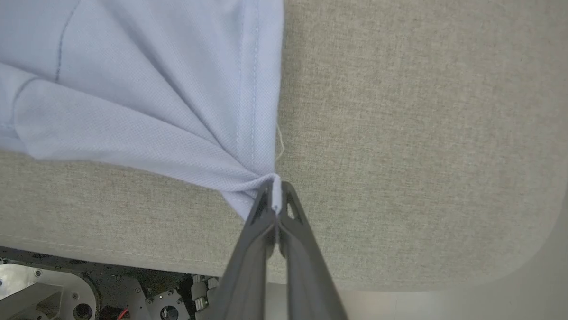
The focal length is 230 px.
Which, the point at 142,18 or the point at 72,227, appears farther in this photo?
the point at 72,227

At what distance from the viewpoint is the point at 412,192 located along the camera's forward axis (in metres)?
0.154

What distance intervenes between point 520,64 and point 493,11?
0.135 ft

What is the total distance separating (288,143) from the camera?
0.449 ft

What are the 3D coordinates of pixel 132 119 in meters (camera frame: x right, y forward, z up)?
(-0.077, 0.115, 0.020)

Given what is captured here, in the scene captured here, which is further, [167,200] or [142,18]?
[167,200]

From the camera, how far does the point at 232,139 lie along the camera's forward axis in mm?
126

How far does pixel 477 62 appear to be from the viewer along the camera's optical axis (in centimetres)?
15.0

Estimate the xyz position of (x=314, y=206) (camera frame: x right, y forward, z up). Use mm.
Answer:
(19, 148, -29)

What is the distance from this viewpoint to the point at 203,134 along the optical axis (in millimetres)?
123

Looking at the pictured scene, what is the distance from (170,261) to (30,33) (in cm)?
15.0

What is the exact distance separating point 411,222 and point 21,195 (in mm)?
247

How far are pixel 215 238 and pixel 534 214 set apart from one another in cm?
23.4

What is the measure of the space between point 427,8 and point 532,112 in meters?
0.104

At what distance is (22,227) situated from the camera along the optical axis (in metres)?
0.135

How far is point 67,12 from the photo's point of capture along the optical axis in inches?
4.39

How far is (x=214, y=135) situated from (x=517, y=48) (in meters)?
0.212

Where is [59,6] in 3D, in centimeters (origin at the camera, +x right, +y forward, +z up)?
(-11.7, 11.1, 8.0)

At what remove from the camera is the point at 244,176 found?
0.122m

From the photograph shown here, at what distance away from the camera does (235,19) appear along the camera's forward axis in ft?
0.393
